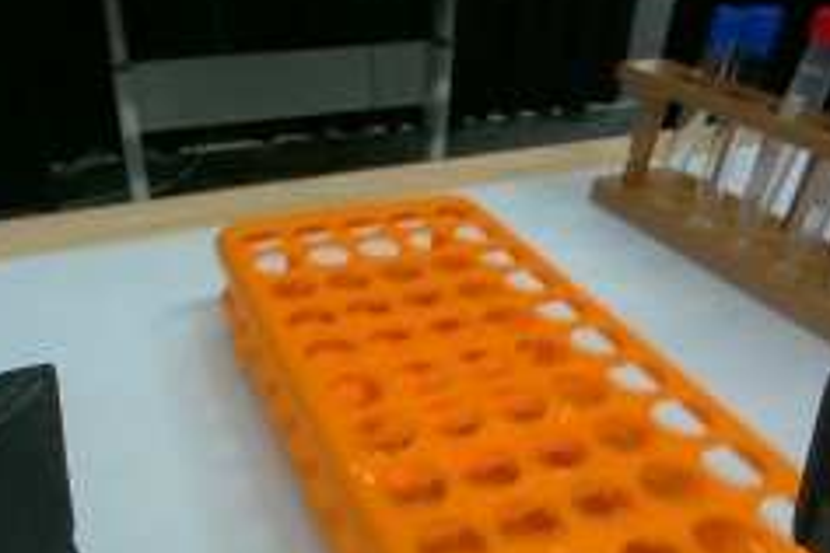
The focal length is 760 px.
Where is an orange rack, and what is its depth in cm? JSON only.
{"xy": [544, 488], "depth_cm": 20.6}
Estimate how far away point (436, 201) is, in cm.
36.2
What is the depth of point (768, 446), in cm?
22.2
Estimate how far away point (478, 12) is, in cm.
232.3
